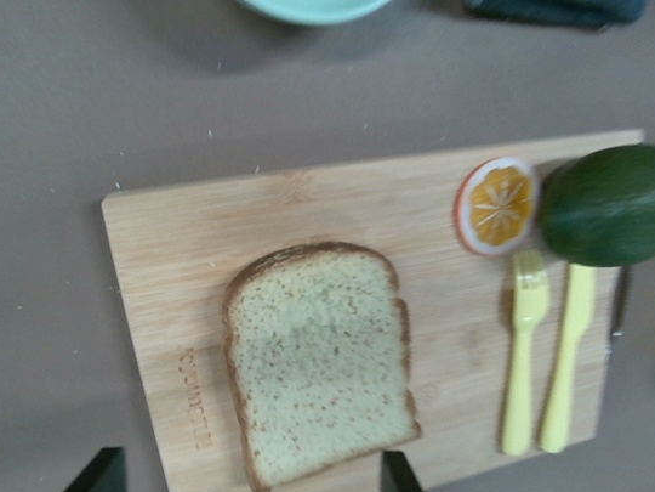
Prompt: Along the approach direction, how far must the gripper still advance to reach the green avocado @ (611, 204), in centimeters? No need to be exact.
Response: ~9 centimeters

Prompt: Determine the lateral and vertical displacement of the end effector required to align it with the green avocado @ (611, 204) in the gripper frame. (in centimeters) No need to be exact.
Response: 18 centimeters to the right; 10 centimeters up

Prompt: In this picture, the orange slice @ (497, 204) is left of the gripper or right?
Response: right

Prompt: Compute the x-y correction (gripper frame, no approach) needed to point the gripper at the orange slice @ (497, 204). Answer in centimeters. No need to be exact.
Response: 14 centimeters to the right; 10 centimeters up

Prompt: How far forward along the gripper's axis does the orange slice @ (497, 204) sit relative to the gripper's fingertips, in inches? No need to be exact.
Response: ~5 inches

